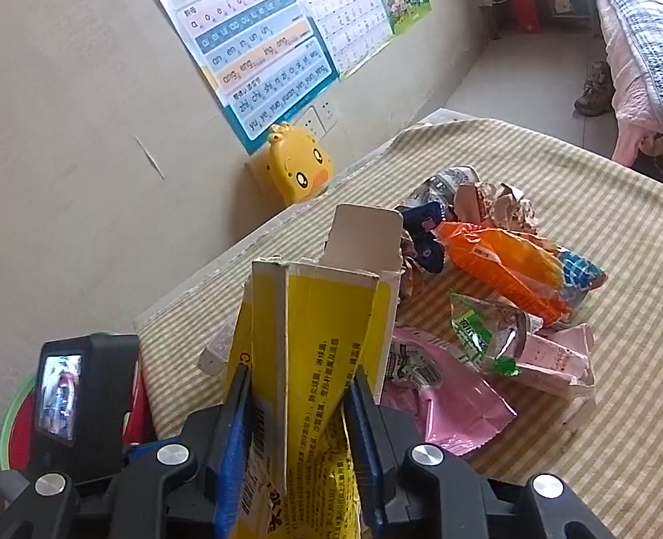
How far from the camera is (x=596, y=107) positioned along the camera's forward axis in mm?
1134

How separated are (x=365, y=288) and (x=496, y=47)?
7.716 feet

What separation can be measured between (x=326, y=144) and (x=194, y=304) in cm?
71.1

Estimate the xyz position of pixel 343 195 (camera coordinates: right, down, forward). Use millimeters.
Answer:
(15, -91, 497)

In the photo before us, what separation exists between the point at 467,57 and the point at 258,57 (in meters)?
1.383

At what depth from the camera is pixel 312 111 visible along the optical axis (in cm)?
98.2

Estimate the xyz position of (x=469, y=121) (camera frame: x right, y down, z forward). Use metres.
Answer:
(0.189, -0.200, 0.505)

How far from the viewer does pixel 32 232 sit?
0.518 meters

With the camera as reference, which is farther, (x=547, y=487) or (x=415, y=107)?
(x=415, y=107)

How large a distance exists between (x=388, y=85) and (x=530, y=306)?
1.170m

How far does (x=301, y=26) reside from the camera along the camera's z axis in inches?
35.30

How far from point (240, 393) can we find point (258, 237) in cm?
41.2

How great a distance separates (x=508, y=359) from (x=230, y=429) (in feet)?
0.560

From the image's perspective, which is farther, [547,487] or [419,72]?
[419,72]

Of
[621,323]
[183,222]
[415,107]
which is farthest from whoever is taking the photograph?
[415,107]

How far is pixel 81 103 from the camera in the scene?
0.541 meters

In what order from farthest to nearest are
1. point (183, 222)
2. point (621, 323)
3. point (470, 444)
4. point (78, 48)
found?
point (183, 222) → point (78, 48) → point (621, 323) → point (470, 444)

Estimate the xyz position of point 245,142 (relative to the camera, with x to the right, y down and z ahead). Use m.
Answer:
(-0.181, -0.276, 0.836)

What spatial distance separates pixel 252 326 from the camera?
104 mm

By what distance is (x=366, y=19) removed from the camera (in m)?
1.093

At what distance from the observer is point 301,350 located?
0.101 metres

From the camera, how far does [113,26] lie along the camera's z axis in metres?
0.547

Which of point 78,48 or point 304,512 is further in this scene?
point 78,48
